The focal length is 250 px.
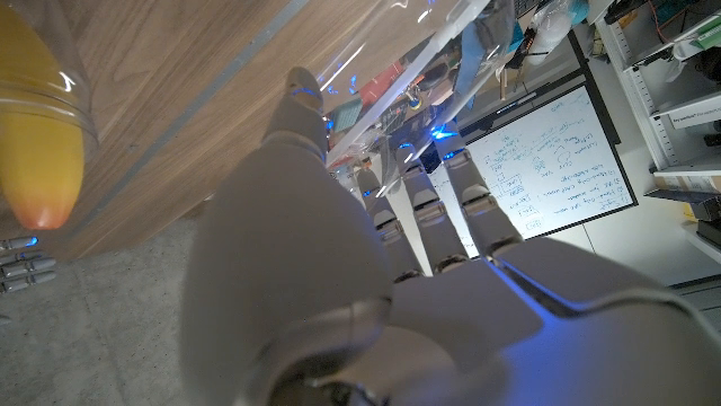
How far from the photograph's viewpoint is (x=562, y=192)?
1.696 metres

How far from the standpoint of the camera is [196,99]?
1.248ft

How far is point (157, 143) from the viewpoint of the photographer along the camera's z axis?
43.8cm

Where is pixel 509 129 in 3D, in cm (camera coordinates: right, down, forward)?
(103.9, -55.6, 175.1)

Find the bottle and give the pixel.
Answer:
[400, 141]

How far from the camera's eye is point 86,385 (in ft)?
2.351

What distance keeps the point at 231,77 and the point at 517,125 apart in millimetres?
1905

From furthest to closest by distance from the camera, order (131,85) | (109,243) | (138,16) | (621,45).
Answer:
(621,45) → (109,243) → (131,85) → (138,16)

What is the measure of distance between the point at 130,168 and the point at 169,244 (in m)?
0.711

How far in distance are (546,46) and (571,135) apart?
608mm

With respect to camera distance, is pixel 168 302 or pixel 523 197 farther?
pixel 523 197

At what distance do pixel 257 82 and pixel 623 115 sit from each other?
7.585 ft

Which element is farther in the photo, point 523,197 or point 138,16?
point 523,197

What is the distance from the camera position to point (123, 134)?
0.381m

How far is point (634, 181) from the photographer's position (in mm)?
1705

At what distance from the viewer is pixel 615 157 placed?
1571 millimetres

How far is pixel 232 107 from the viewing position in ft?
1.428

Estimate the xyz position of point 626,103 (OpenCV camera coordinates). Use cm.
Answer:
(173.9, -67.6, 163.6)
